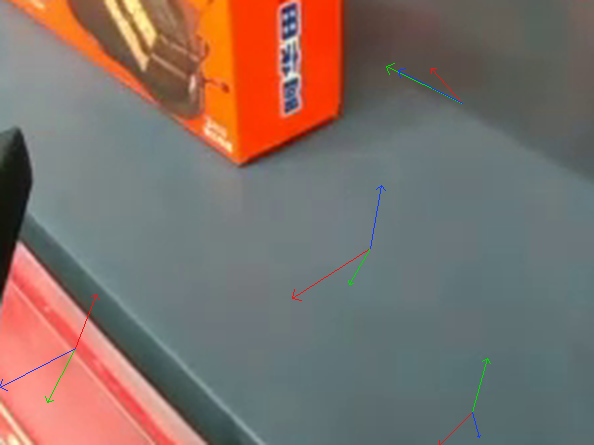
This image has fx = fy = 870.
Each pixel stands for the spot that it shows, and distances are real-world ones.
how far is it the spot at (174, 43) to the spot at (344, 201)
0.067 metres

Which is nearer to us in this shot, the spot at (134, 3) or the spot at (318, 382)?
the spot at (318, 382)

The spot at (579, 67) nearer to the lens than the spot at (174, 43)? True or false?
false

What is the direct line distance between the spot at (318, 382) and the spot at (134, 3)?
0.128 metres

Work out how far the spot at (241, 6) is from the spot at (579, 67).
0.140 metres

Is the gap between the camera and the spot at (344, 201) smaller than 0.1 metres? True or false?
false

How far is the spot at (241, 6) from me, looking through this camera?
0.225 metres

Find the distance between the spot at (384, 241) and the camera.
0.243 metres

